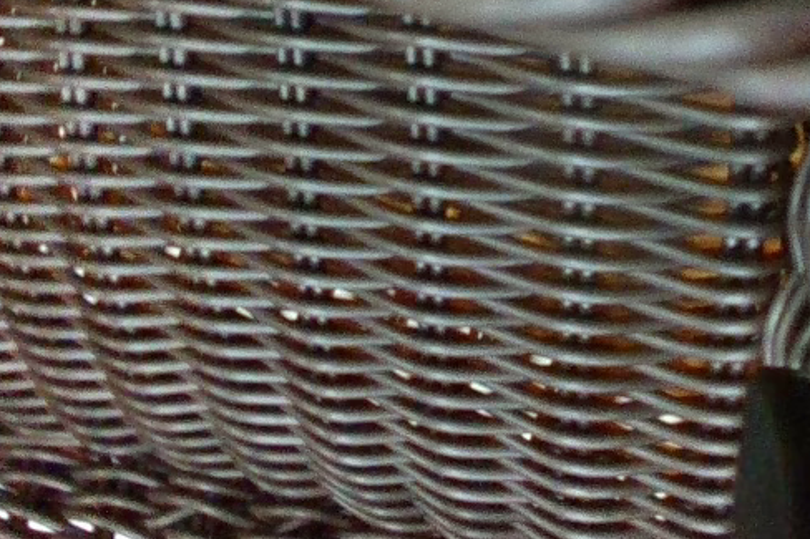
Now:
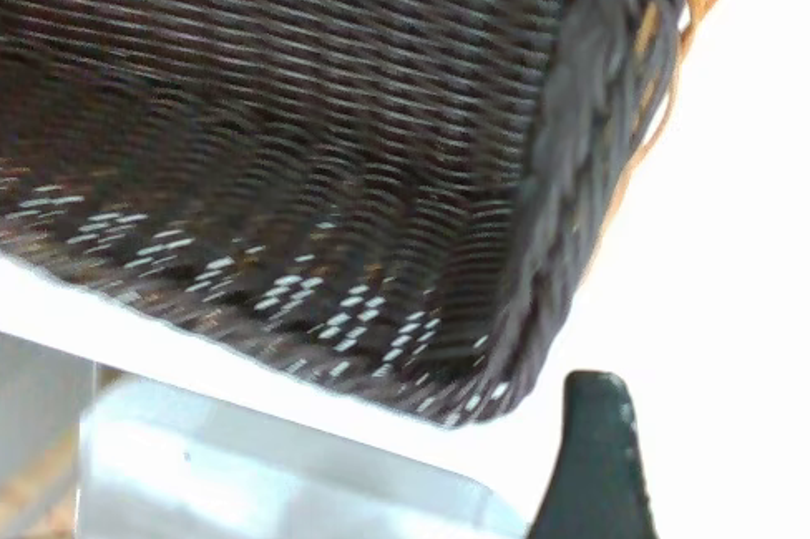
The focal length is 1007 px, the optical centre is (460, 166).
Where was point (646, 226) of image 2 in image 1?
out of view
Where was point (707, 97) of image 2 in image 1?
out of view
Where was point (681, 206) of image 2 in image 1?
out of view
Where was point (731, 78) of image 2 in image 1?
out of view
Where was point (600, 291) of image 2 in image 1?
out of view
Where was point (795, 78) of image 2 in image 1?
out of view
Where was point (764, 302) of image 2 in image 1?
out of view
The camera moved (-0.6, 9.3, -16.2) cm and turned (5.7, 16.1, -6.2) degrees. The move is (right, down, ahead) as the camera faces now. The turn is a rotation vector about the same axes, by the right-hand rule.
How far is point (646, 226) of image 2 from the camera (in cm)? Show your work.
Same point in image 1: out of view, so can't triangulate
Depth ≈ 42.9 cm
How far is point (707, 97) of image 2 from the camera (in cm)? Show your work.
Same point in image 1: out of view, so can't triangulate
Depth ≈ 40.6 cm
